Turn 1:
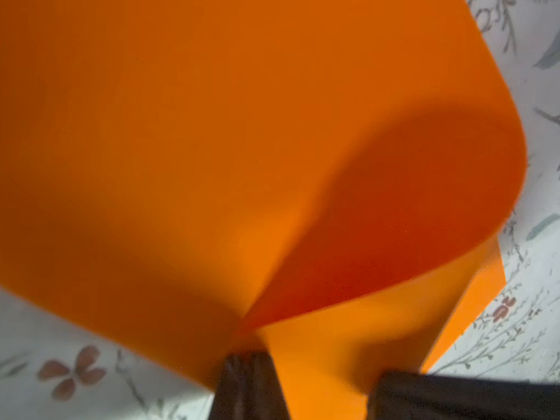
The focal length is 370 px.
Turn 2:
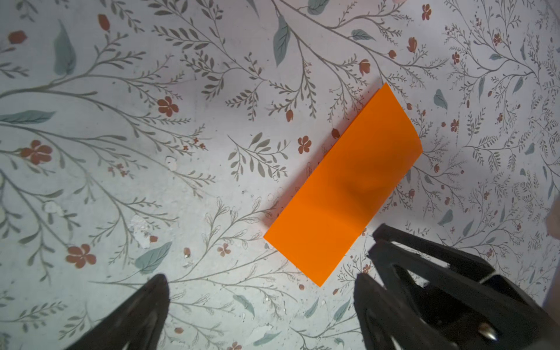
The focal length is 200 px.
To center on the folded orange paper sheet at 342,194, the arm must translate right.
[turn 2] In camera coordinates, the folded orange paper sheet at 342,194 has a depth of 21.4 centimeters.
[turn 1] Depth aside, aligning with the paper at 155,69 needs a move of 1.5 centimeters left and 7.4 centimeters up.
